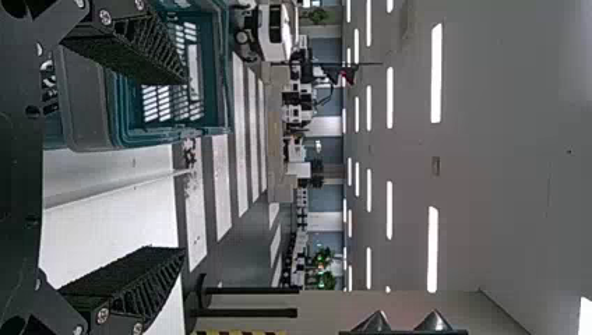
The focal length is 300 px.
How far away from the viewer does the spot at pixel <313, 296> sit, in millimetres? 2985 millimetres.
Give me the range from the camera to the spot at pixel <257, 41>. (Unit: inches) 166.6 inches.
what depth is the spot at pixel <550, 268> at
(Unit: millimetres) 2108 millimetres.
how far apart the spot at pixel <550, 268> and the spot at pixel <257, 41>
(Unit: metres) 4.008 metres.
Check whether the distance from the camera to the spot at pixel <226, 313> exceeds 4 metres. Nope.
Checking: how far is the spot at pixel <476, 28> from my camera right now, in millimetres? 3022 millimetres.
